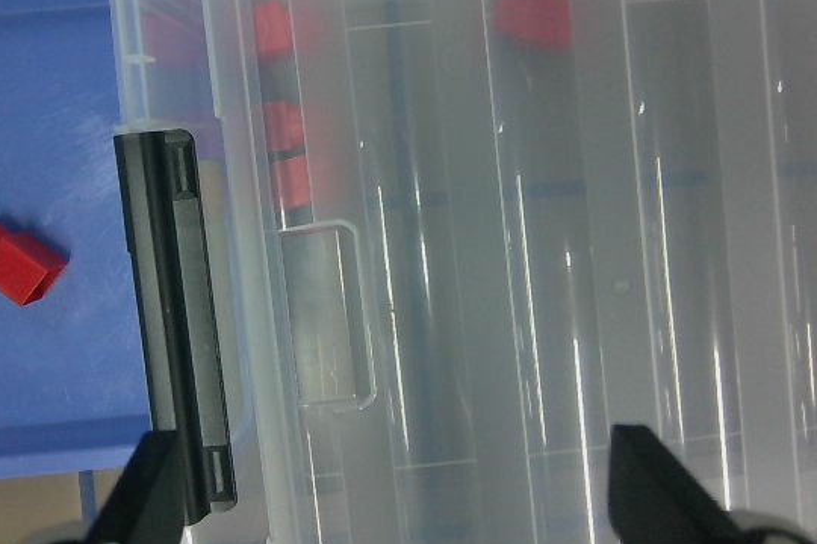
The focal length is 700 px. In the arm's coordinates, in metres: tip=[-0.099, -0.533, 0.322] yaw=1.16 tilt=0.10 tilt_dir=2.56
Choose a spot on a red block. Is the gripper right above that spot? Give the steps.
Red block: pixel (18, 265)
Going straight down, the gripper lands at: (351, 268)
Error right in the picture ≈ -0.215 m
Error up in the picture ≈ 0.010 m
Picture right, in the arm's axes = (cos(yaw), sin(yaw)) = (cos(1.16), sin(1.16)) = (0.399, 0.917)
Picture up, in the arm's axes = (-sin(yaw), cos(yaw)) = (-0.917, 0.399)
Move = error right × picture right + error up × picture up = -0.215 × (0.399, 0.917) + 0.010 × (-0.917, 0.399) = (-0.095, -0.193) m
Target = tip + move = (-0.099, -0.533) + (-0.095, -0.193) = (-0.194, -0.726) m
Distance to move = √((-0.095)² + (-0.193)²) = 0.215 m
Lined up (within 0.02 m)? 0.215 ≥ 0.02, so no
